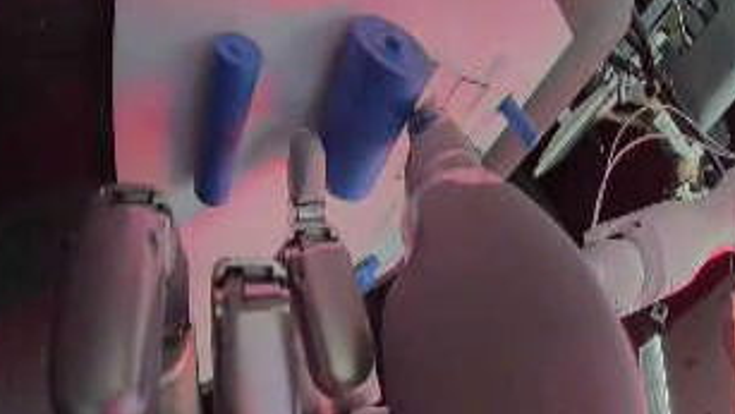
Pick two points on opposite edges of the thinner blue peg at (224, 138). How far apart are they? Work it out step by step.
Physical size ≈ 4.9 cm
Endpoints: (216, 205), (237, 34)
Size in pixels = √((237 - 216)² + (205 - 34)²) = 172 px
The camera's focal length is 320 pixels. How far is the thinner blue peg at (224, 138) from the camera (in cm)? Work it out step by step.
Distance from the camera = focal length · physical size / size in pixels = 320 · 4.9 / 172 = 9.1 cm
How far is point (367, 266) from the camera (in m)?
0.365
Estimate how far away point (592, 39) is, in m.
0.374
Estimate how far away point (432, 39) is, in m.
0.152
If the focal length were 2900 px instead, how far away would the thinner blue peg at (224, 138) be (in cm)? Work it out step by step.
Distance from the camera = focal length · physical size / size in pixels = 2900 · 4.9 / 172 = 82.6 cm
